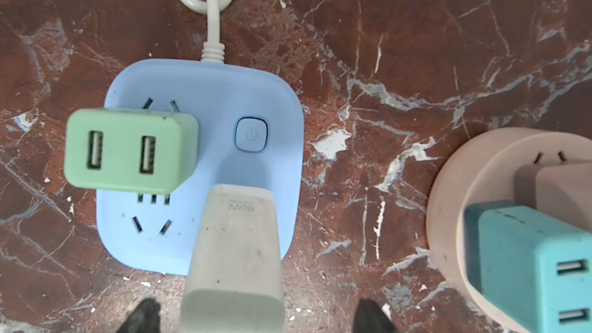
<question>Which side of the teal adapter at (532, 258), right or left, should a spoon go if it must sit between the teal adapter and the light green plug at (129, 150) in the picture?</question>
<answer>Left.</answer>
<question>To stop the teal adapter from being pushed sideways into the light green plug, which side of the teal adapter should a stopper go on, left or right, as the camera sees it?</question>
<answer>Left.</answer>
